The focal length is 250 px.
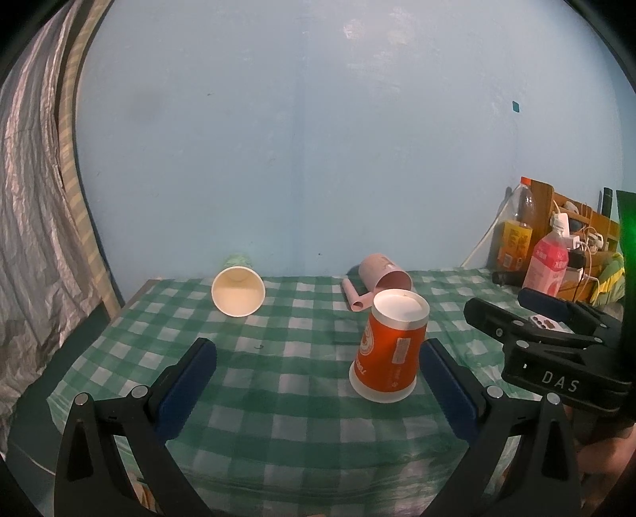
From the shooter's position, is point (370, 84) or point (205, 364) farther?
point (370, 84)

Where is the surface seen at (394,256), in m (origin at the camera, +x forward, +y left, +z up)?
(0.531, -0.173, 0.025)

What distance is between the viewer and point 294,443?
19.3 cm

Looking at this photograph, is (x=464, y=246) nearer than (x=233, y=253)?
No

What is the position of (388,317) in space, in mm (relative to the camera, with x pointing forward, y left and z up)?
(213, -65, -46)

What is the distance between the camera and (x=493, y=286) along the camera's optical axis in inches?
18.65

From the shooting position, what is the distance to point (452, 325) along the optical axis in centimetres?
35.9

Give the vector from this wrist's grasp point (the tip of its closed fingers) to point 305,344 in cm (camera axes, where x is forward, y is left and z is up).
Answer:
(19.9, 1.5, -7.3)

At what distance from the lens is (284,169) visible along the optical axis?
1.419 feet

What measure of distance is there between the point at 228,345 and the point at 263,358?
59mm

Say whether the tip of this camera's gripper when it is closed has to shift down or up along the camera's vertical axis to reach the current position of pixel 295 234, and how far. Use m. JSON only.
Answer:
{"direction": "up", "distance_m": 0.102}

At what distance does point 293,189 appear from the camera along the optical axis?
45.0 cm

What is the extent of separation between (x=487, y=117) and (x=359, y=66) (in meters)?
0.33

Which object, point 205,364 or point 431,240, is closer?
point 205,364

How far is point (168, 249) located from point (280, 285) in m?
0.27

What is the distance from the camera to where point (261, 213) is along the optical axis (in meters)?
0.47

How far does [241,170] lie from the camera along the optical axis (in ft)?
1.39

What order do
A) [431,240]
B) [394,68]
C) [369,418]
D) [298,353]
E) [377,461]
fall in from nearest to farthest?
[377,461]
[369,418]
[298,353]
[394,68]
[431,240]

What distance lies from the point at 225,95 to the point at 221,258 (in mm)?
338

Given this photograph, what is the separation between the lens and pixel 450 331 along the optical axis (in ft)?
1.13

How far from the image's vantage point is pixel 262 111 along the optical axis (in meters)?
0.38

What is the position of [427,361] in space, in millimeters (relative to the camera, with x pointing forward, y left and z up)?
(95, -49, -41)

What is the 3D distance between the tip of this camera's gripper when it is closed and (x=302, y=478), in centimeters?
15.6

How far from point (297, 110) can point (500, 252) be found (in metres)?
0.60

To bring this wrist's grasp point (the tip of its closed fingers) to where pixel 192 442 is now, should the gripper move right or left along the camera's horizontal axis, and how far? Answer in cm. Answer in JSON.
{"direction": "left", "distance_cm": 12.6}

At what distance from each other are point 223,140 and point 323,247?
297 mm

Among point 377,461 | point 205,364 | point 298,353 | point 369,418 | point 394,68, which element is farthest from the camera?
point 394,68
